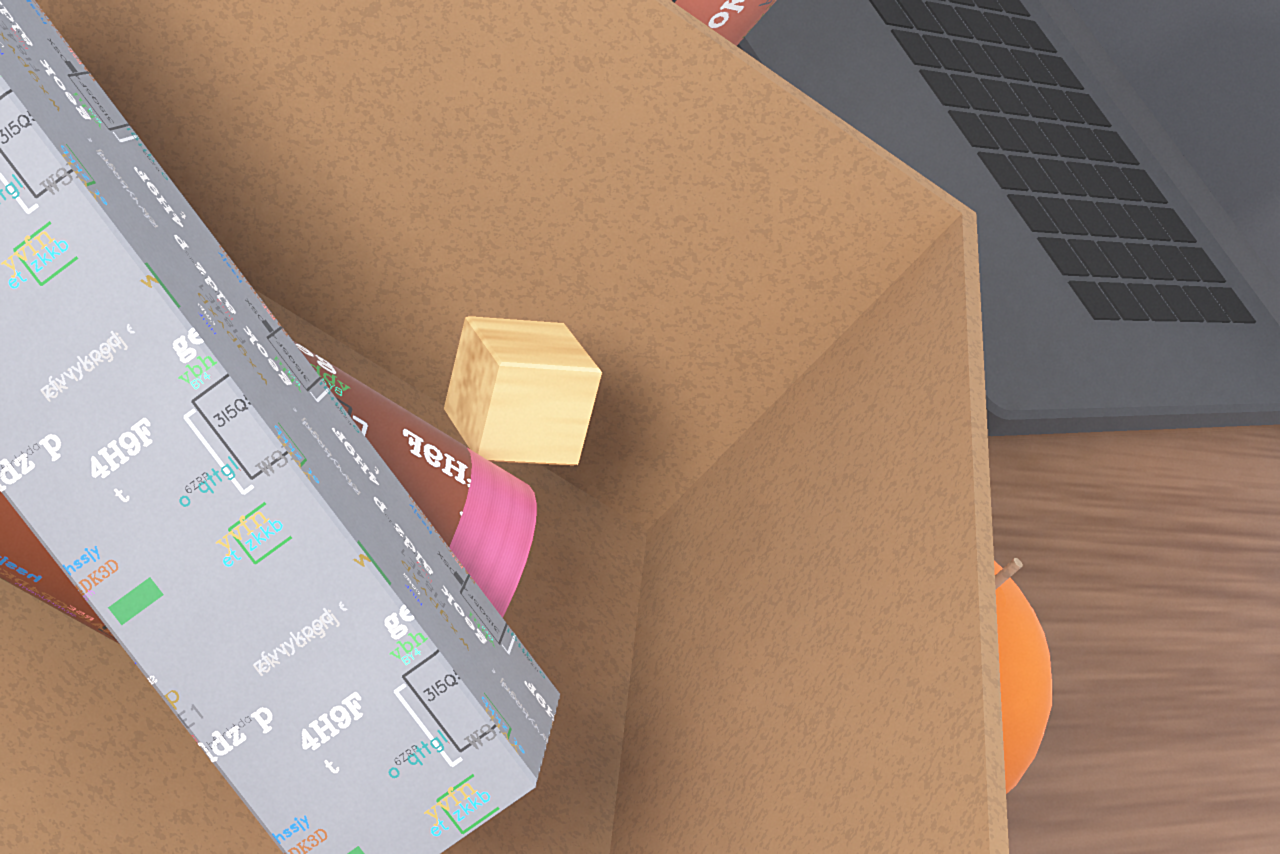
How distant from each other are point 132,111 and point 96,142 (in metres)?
0.159

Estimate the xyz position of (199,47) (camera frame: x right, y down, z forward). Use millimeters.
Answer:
(-95, -82, 552)

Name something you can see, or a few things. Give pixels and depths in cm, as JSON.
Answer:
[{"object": "cube", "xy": [522, 391], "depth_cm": 50.3}]

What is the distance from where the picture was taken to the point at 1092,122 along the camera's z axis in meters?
0.952

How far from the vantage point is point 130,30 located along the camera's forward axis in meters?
0.551

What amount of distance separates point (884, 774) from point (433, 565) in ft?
0.300

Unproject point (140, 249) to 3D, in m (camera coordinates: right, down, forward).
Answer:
(-0.076, -0.027, 0.392)

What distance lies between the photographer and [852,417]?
55.4 cm

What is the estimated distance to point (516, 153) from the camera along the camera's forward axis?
562 mm

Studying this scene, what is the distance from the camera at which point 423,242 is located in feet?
1.897

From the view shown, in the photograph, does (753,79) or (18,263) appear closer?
(18,263)

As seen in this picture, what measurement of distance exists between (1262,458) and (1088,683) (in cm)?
20.2

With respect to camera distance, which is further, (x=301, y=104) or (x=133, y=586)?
(x=301, y=104)

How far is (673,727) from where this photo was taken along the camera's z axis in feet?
1.794

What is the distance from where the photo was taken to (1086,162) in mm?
926

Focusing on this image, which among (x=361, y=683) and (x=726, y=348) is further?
(x=726, y=348)

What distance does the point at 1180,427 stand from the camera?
33.58 inches

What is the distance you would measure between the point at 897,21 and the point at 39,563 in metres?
0.513
